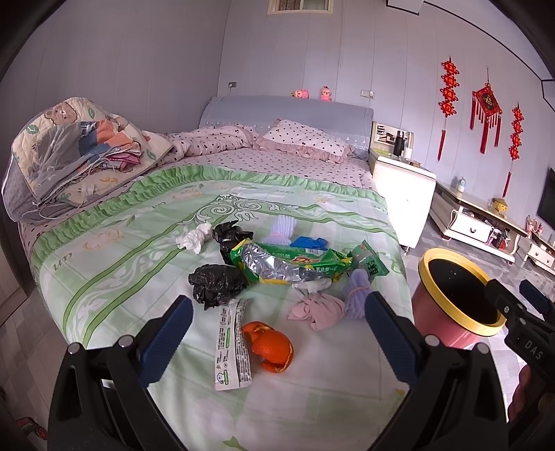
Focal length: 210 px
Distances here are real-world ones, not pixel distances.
Prompt: What is the distance between point <460, 225> and point <416, 104>, measured point to point?
Response: approximately 141 centimetres

Prompt: As seen in the photo, which lies farther from the camera: point <263, 284> or point <386, 71>?
Response: point <386, 71>

Prompt: Give me the direct distance from point <171, 90> to point <263, 284>.
Response: approximately 239 centimetres

